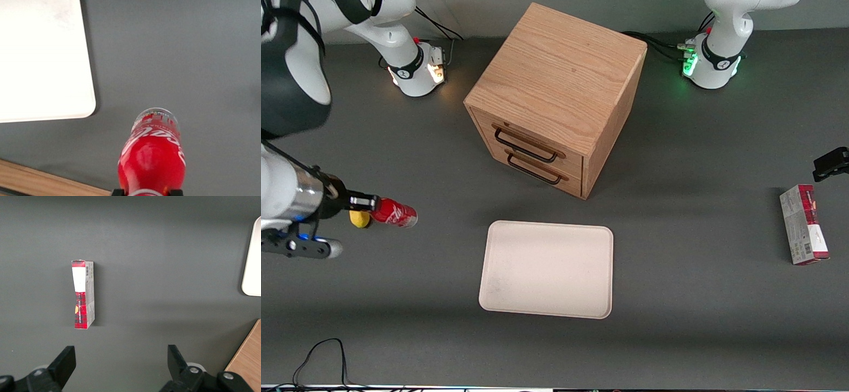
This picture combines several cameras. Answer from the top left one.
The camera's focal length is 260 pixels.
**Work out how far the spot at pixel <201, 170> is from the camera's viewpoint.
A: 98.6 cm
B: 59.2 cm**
B: 59.2 cm

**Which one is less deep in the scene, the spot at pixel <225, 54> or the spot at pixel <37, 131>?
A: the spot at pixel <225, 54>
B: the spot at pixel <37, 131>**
A: the spot at pixel <225, 54>

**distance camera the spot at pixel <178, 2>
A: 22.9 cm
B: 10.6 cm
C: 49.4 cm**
C: 49.4 cm

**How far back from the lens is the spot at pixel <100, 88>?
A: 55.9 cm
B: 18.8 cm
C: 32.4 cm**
A: 55.9 cm

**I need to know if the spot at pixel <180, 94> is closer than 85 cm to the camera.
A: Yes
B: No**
A: Yes

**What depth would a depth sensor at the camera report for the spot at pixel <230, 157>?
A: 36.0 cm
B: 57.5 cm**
B: 57.5 cm

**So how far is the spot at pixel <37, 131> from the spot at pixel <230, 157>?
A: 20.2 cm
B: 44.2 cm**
B: 44.2 cm

